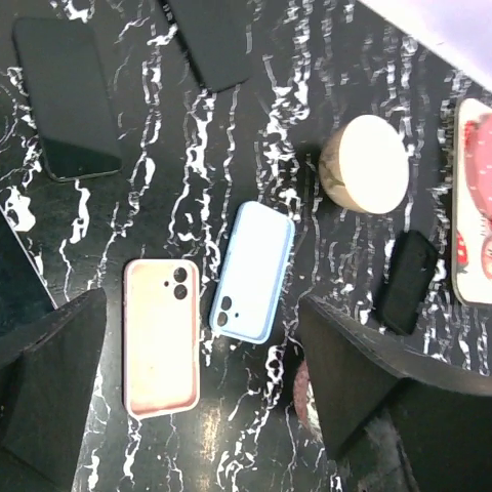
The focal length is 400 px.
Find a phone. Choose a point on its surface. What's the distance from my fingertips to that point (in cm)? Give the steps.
Where the fingertips would meet: at (204, 301), depth ≈ 14.9 cm
Phone: at (161, 287), depth ≈ 40.5 cm
Ahead = object depth - fingertip depth = 40.5 - 14.9 = 25.6 cm
Right of the fingertips ≈ -4.7 cm
Down from the fingertips ≈ 1.9 cm
Distance = sqrt(ahead^2 + right^2 + down^2) = sqrt(25.6^2 + (-4.7)^2 + 1.9^2) = 26.1 cm
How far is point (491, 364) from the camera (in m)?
0.688
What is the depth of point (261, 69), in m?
0.481
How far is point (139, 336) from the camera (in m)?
0.392
